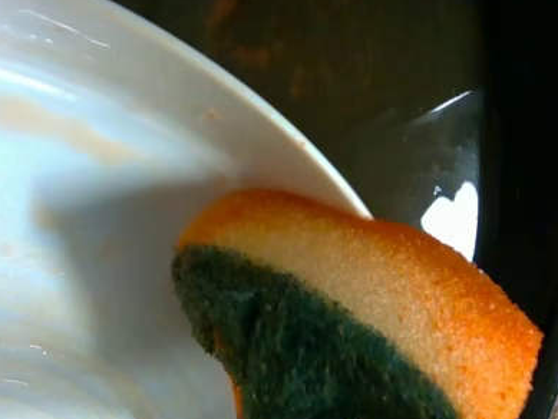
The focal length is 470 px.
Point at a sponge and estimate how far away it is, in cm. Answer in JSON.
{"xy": [359, 329], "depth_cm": 5.9}
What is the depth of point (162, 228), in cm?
7.6
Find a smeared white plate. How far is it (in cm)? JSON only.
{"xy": [43, 131], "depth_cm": 6.7}
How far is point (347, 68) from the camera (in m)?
0.09
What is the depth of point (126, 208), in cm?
7.4
